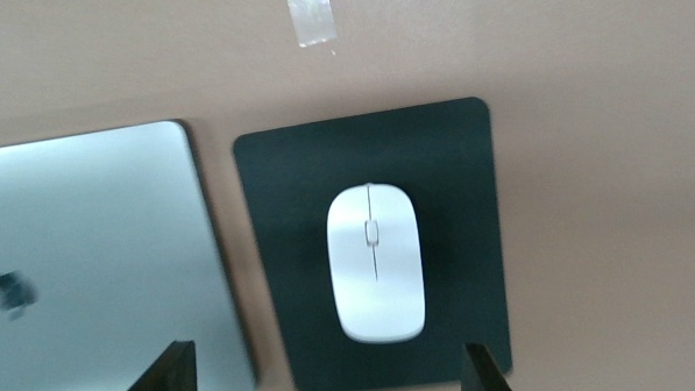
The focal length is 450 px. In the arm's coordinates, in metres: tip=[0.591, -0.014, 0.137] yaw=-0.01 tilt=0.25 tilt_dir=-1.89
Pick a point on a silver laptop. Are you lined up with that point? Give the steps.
Silver laptop: pixel (103, 265)
Going straight down, the gripper lands at: (357, 217)
Error right in the image ≈ -0.177 m
Error up in the image ≈ -0.038 m
Image right, in the arm's axes = (cos(yaw), sin(yaw)) = (cos(-0.01), sin(-0.01)) = (1.000, -0.010)
Image up, in the arm's axes = (-sin(yaw), cos(yaw)) = (0.010, 1.000)
Move = error right × image right + error up × image up = -0.177 × (1.000, -0.010) + (-0.038) × (0.010, 1.000) = (-0.177, -0.036) m
New position = tip + move = (0.591, -0.014) + (-0.177, -0.036) = (0.414, -0.050) m
Length of the move = √((-0.177)² + (-0.036)²) = 0.181 m
Lined up (within 0.02 m)? 0.181 ≥ 0.02, so no
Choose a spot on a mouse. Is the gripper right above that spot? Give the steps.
Mouse: pixel (371, 219)
Going straight down, the gripper lands at: (357, 217)
Error right in the image ≈ 0.009 m
Error up in the image ≈ -0.002 m
Image right, in the arm's axes = (cos(yaw), sin(yaw)) = (cos(-0.01), sin(-0.01)) = (1.000, -0.010)
Image up, in the arm's axes = (-sin(yaw), cos(yaw)) = (0.010, 1.000)
Move = error right × image right + error up × image up = 0.009 × (1.000, -0.010) + (-0.002) × (0.010, 1.000) = (0.009, -0.002) m
New position = tip + move = (0.591, -0.014) + (0.009, -0.002) = (0.600, -0.016) m
Length of the move = √(0.009² + (-0.002)²) = 0.009 m
Lined up (within 0.02 m)? 0.009 < 0.02, so yes
